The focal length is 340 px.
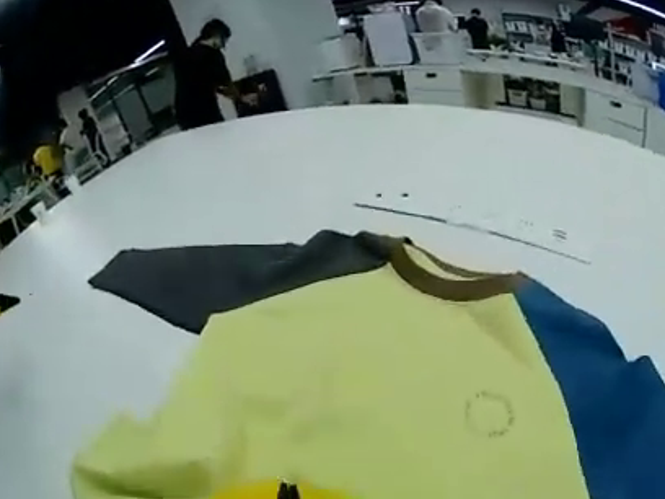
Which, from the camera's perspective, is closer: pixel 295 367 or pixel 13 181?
pixel 295 367

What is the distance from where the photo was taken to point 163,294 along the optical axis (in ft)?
1.169

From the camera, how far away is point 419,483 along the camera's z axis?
0.152 m

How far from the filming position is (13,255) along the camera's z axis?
809 millimetres

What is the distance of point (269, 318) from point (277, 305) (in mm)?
16

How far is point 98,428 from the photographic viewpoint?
211 millimetres

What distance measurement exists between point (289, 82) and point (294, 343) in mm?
2676

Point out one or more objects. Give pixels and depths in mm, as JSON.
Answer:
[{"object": "garment", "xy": [395, 408], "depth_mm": 196}]

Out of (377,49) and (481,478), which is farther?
(377,49)

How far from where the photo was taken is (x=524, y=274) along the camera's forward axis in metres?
0.266

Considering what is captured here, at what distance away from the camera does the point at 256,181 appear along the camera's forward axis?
59.2 centimetres

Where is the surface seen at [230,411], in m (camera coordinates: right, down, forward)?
(-0.068, 0.109, 0.206)

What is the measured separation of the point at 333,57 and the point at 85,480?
2.631m

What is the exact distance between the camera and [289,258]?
1.169 ft

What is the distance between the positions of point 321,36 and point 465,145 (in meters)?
2.756

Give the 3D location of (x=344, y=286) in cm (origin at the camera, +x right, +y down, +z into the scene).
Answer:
(1.1, 3.2, 30.4)

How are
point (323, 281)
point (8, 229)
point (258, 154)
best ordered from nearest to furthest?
1. point (323, 281)
2. point (258, 154)
3. point (8, 229)

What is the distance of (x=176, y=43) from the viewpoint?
2.729 metres
